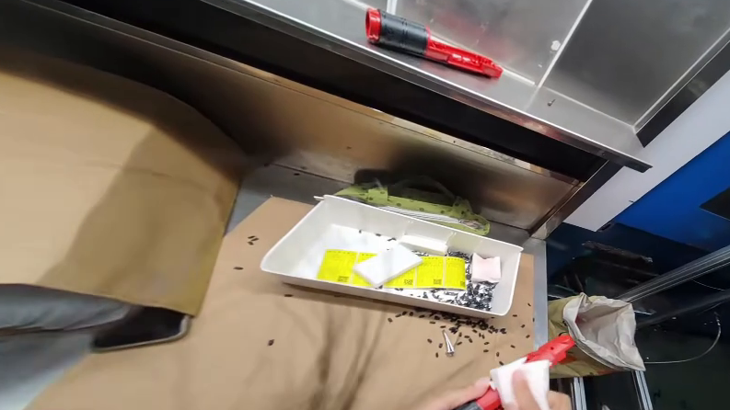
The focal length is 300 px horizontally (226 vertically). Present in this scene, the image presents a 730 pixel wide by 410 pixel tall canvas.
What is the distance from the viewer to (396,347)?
49.5 centimetres

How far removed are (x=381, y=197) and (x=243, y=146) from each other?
13.88 inches

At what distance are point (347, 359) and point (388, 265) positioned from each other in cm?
20.7

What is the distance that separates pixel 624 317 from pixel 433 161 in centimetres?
89.8

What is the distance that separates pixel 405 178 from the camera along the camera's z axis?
2.338 feet

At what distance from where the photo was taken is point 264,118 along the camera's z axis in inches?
29.88

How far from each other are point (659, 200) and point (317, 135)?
0.745 metres

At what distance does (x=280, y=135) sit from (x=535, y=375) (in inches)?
28.33

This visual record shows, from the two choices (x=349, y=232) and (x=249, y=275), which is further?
(x=349, y=232)

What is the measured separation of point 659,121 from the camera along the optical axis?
0.363m

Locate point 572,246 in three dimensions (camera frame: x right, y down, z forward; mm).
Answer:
(936, 246, 1259)

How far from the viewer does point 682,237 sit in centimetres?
56.0

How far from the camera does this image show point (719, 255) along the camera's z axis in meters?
0.456

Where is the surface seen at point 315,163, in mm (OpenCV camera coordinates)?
(-86, -112, 803)

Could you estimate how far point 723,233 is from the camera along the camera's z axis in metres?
0.502

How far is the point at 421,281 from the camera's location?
1.911 ft

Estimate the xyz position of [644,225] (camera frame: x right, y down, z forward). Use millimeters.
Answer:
(676, 46, 580)

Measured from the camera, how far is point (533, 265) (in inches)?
24.43

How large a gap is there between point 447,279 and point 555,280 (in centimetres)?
91.0
